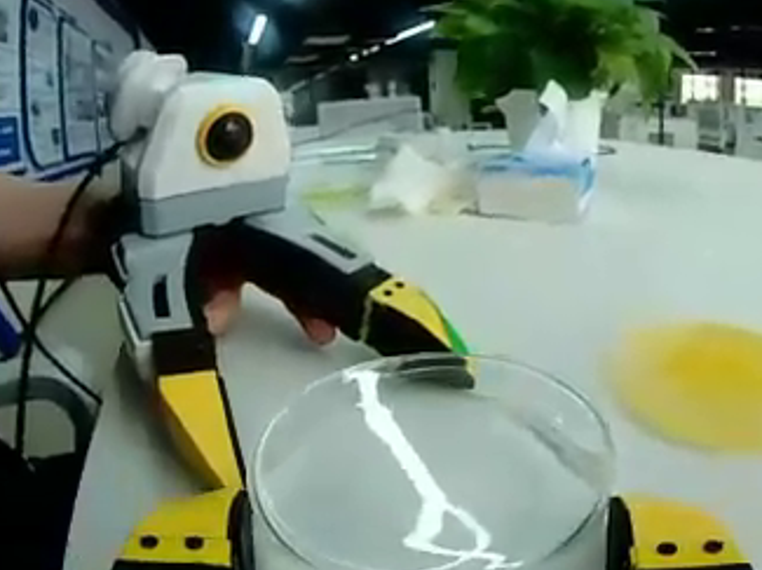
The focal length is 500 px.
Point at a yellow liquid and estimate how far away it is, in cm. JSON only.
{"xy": [718, 385], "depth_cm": 17.7}
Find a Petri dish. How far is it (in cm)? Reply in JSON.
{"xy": [423, 479], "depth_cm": 13.5}
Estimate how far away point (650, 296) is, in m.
0.274
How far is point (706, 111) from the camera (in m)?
4.295
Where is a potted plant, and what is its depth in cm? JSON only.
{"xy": [589, 38], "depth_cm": 57.1}
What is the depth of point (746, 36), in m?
4.103
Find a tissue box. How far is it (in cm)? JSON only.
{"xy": [521, 186], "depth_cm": 45.2}
